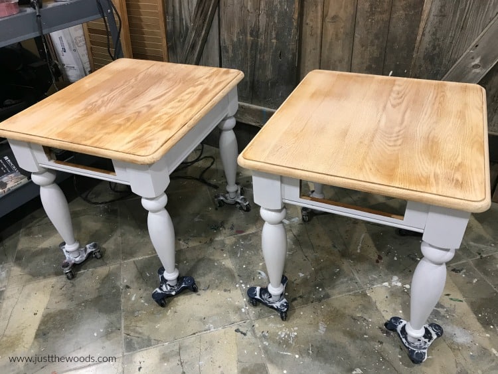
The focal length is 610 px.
[request] Width of the white chalk painted leg at pixel (430, 280) greater than 0.11 metres?
[a] No
[b] Yes
[reply] a
[request] What depth would a depth sensor at the camera report for the black caster dolly at pixel (420, 343)?
[a] 1.65 metres
[b] 2.50 metres
[c] 0.73 metres
[d] 1.10 metres
[reply] a
